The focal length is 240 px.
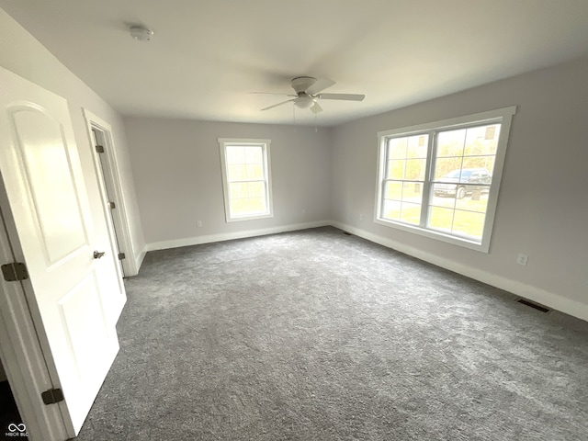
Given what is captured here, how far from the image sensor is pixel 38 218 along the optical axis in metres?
1.25

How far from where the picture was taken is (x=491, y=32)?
1668 mm

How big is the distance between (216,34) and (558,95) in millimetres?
3124

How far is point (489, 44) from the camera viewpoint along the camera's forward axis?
1.84m

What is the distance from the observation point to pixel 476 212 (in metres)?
3.12

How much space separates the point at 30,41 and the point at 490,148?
4.35 m

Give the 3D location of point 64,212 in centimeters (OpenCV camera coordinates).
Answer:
(-142, -5, 148)

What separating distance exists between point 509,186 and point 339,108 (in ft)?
8.03

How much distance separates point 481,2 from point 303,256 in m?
3.41

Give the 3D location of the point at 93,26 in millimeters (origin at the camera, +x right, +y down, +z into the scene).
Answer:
(-1257, -1216, 1490)

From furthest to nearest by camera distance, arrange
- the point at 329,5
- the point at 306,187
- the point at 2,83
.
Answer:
the point at 306,187, the point at 329,5, the point at 2,83

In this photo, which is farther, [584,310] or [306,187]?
[306,187]

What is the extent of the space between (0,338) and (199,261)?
276 centimetres

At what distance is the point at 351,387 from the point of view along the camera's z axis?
165 cm

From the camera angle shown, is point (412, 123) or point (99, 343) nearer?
point (99, 343)

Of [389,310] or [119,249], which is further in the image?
[119,249]

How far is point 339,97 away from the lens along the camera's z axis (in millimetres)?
2404

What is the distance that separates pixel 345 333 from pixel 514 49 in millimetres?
2775

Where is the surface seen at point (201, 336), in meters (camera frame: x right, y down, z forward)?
(-0.85, 1.08, 2.20)

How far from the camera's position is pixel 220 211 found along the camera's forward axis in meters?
4.92

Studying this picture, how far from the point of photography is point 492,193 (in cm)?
285

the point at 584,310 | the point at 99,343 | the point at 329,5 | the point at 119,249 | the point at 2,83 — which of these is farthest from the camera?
the point at 119,249

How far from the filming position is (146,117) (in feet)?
13.2
